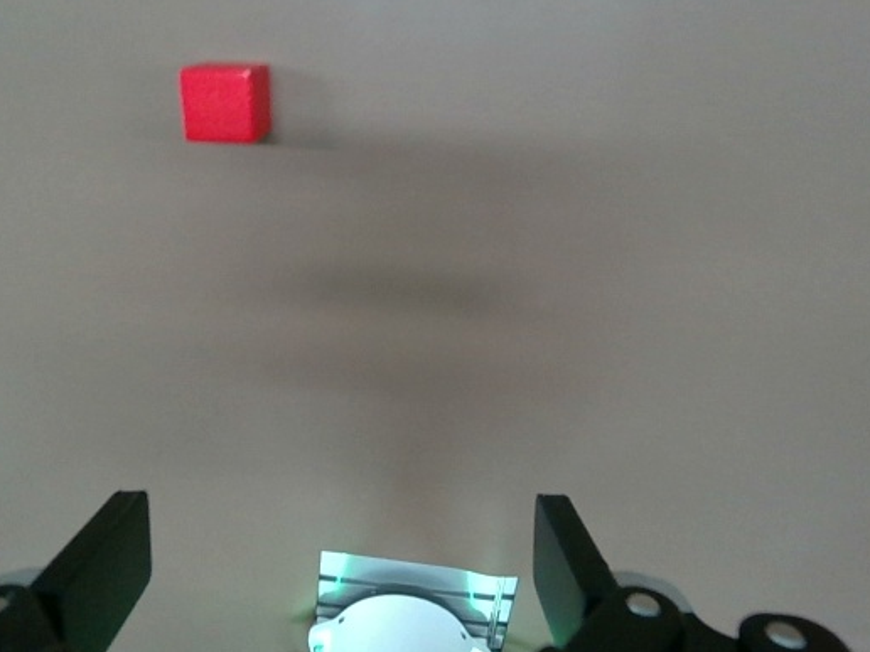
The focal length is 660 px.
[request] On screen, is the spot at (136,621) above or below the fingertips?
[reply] Below.
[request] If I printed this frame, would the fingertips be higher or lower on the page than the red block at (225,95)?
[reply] Lower.
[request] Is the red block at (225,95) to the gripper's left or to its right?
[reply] Left.
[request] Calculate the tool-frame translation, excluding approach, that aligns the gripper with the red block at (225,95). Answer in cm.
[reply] 9.7 cm left; 14.8 cm up.
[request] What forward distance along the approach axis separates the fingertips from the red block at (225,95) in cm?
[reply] 28.1 cm.
